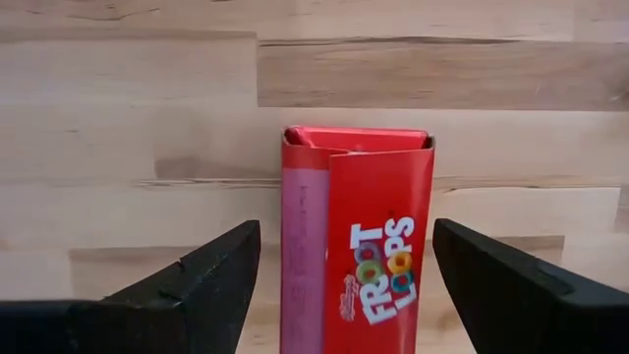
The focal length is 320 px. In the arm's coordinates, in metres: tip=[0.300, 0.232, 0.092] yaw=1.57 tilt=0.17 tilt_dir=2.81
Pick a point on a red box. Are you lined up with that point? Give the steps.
Red box: pixel (357, 171)
Spot straight below the gripper: (351, 231)
Gap right in the image: about -0.004 m
Gap up in the image: about 0.026 m
Image right, in the arm's axes = (cos(yaw), sin(yaw)) = (cos(1.57), sin(1.57)) = (0.001, 1.000)
Image up, in the arm's axes = (-sin(yaw), cos(yaw)) = (-1.000, 0.001)
Move = gap right * image right + gap up * image up = -0.004 * (0.001, 1.000) + 0.026 * (-1.000, 0.001) = (-0.026, -0.004) m
New position = tip + move = (0.300, 0.232) + (-0.026, -0.004) = (0.274, 0.228) m
Length of the move = sqrt((-0.026)^2 + (-0.004)^2) = 0.026 m
Lined up (within 0.02 m)? 0.026 >= 0.02, so no
